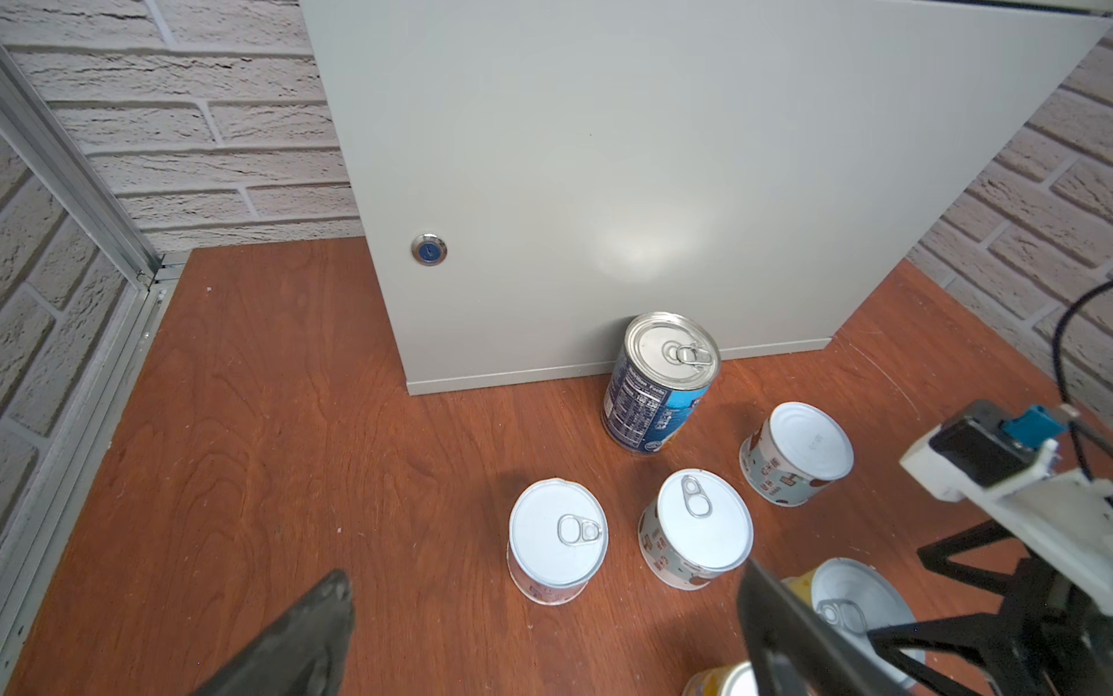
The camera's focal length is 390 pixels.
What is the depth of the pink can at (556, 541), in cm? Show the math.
Physical size ≈ 7.4 cm
Edges: (509, 541), (607, 541)
Apparent size = 607 - 509 = 98 px
Distance from the camera = focal length * physical size / apparent size = 390 * 7.4 / 98 = 29.4 cm
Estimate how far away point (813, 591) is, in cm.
28.6
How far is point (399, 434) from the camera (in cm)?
39.7
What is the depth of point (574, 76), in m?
0.232
